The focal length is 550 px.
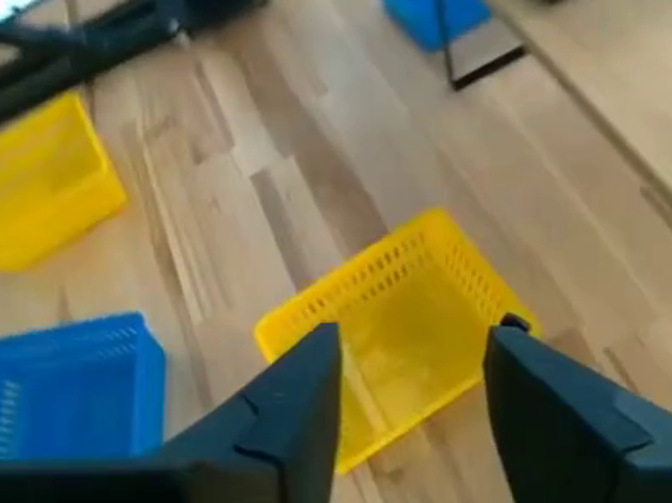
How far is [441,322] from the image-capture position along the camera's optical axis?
0.40m

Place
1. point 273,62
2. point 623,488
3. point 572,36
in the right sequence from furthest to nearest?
point 273,62 → point 572,36 → point 623,488

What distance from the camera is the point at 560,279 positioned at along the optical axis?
0.39 meters

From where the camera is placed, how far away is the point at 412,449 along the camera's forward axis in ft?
1.20

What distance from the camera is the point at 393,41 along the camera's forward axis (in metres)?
0.53

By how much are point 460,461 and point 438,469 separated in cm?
1.5

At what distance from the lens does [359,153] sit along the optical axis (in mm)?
483

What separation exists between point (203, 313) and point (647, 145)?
339 mm

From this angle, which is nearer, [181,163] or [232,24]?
[181,163]

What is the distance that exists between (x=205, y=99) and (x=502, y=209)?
320mm

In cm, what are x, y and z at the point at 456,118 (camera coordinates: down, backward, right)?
(-11.6, -47.4, 10.5)

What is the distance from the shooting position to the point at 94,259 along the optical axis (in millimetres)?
506

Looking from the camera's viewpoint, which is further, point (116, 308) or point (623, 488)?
point (116, 308)

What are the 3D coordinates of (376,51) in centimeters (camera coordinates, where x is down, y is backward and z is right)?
(-19.4, -53.1, 4.0)

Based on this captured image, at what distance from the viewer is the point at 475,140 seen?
45.9 centimetres

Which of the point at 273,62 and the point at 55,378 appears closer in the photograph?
the point at 55,378

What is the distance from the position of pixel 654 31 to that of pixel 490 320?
0.20 m

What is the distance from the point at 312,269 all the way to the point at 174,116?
0.783 ft

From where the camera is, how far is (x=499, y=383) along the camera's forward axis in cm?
9.4

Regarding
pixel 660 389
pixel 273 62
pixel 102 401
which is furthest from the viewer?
pixel 273 62

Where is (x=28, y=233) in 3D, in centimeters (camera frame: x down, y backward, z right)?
(-1.6, -49.0, -26.8)

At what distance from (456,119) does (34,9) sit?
1.873 feet

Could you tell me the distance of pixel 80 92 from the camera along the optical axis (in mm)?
616
